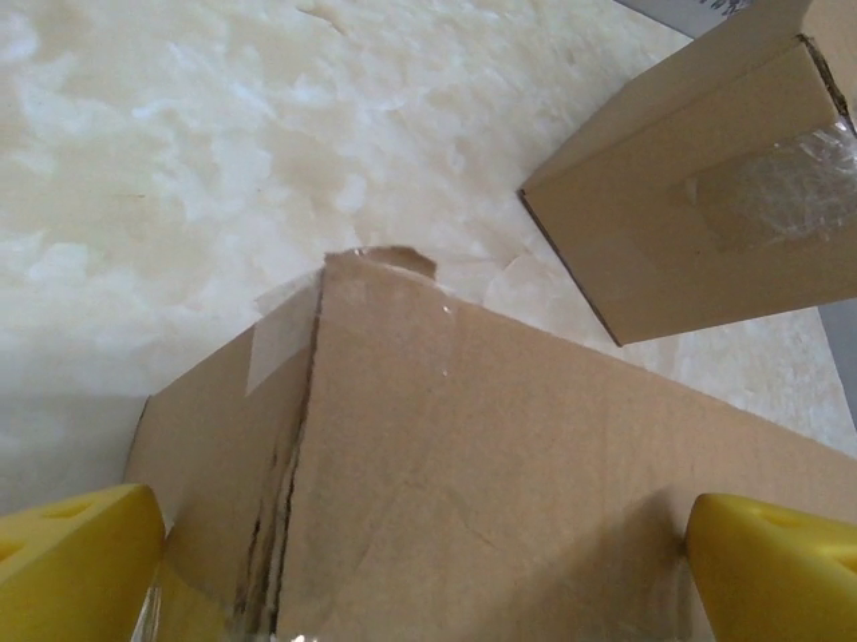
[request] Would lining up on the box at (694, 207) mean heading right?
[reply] Yep.
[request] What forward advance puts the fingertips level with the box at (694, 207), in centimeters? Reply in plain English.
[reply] Roughly 21.1 cm.
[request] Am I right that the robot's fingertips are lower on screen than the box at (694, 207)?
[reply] Yep.
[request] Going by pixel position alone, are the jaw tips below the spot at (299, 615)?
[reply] Nope.
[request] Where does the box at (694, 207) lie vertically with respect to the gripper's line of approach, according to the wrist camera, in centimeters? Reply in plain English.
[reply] Around 0.6 cm up, I think.
